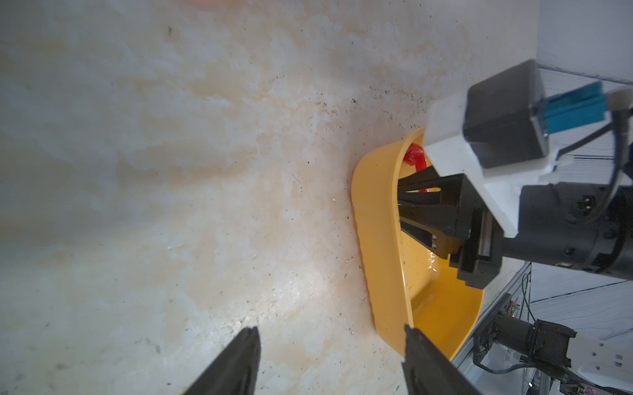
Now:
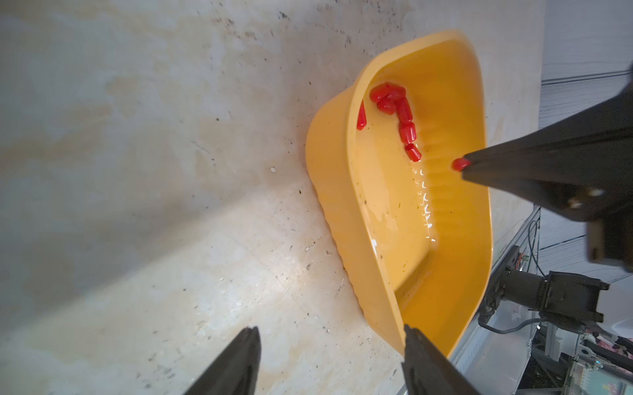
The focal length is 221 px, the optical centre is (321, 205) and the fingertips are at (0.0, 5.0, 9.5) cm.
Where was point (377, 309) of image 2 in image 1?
[391, 315]
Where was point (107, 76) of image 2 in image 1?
[259, 132]
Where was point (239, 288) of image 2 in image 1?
[300, 282]
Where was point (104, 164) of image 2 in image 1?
[246, 183]
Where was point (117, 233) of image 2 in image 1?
[243, 228]
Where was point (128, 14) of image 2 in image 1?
[275, 99]
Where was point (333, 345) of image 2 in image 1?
[354, 346]
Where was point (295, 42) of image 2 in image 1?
[359, 118]
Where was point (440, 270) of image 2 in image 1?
[439, 298]
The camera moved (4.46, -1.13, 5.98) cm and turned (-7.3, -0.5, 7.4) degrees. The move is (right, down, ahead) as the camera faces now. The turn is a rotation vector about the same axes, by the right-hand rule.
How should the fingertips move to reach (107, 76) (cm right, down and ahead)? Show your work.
In image 1: (259, 132)
Lens distortion: small
Corrected for the turn = (259, 132) rotated by (7.3, 0.5, -7.4) degrees = (247, 109)
Disparity in x = 247 − 107 = 140 px
Pixels from centre = 247 − 321 = -74 px
Depth = (focal length × move right − pixels from centre × move ahead) ÷ disparity = (221 × 4.46 − (-74) × 5.98) ÷ 140 = (985.66 − (-442.52)) ÷ 140 = 1428.18 ÷ 140 = 10.2 cm
Right of the camera ≈ -9.9 cm
Down from the camera ≈ -5.6 cm
Offset = (right, down, depth) − fingertips = (-9.9, -5.6, 10.2) − (0.0, 5.0, 9.5) = (-9.9, -10.6, 0.7) cm
Between the fingers? no
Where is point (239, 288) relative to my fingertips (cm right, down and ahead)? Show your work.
In image 1: (300, 282)
Lens distortion: small
Corrected for the turn = (300, 282) rotated by (7.3, 0.5, -7.4) degrees = (311, 253)
Disparity in x = 311 − 239 = 72 px
Pixels from centre = 311 − 321 = -10 px
Depth = (focal length × move right − pixels from centre × move ahead) ÷ disparity = (221 × 4.46 − (-10) × 5.98) ÷ 72 = (985.66 − (-59.8)) ÷ 72 = 1045.46 ÷ 72 = 14.5 cm
Right of the camera ≈ -5.4 cm
Down from the camera ≈ 5.1 cm
Offset = (right, down, depth) − fingertips = (-5.4, 5.1, 14.5) − (0.0, 5.0, 9.5) = (-5.4, 0.1, 5.0) cm
Between the fingers? no
